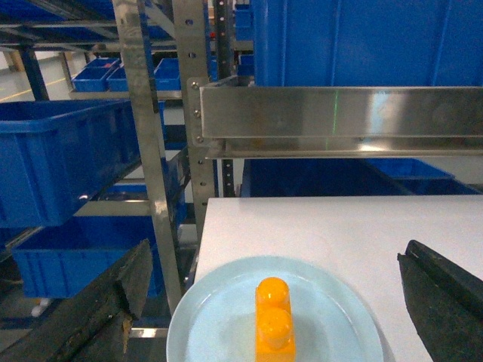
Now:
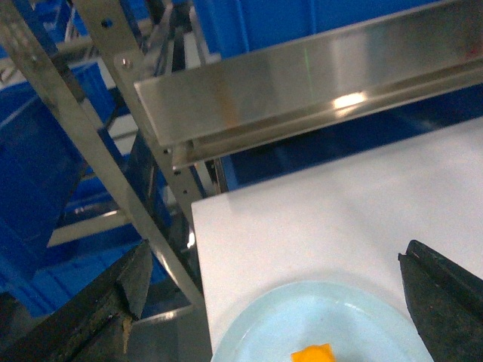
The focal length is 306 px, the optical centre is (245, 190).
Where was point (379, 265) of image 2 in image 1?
[348, 268]
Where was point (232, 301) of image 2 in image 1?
[220, 263]
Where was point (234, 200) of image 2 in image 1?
[244, 202]
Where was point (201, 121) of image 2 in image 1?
[237, 126]
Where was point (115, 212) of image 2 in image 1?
[143, 201]
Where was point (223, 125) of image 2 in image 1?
[252, 134]
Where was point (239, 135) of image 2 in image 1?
[262, 149]
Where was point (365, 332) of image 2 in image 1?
[321, 305]
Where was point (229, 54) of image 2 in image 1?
[270, 85]
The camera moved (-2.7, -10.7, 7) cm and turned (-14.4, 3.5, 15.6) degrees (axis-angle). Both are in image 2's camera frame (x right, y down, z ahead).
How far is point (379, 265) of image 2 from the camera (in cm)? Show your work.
Match in image 1: (348, 268)
Lens distortion: small
Without the rotation = (348, 268) rotated by (14.4, -3.5, -15.6) degrees = (332, 163)
Disparity in y = 163 - 265 = -102 px
Pixels from centre = 163 - 190 = -27 px
Depth = (focal length × move down - pixels from centre × move ahead) / disparity = (306 × (-10.7) - (-27) × 7) / (-102) = (-3274.2 - (-189)) / (-102) = -3085.2 / (-102) = 30.2 cm
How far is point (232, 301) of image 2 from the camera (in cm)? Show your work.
Match in image 1: (220, 263)
Lens distortion: small
Without the rotation = (220, 263) rotated by (14.4, -3.5, -15.6) degrees = (212, 192)
Disparity in y = 192 - 301 = -109 px
Pixels from centre = 192 - 190 = 2 px
Depth = (focal length × move down - pixels from centre × move ahead) / disparity = (306 × (-10.7) - 2 × 7) / (-109) = (-3274.2 - 14) / (-109) = -3288.2 / (-109) = 30.2 cm
